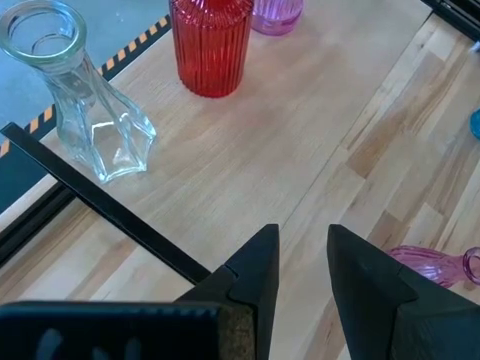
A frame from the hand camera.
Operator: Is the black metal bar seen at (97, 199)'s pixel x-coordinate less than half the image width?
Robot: yes
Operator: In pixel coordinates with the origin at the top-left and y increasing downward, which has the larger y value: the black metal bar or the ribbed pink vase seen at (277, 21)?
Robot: the black metal bar
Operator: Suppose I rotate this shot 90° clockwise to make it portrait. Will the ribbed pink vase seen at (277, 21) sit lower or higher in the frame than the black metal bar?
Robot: lower
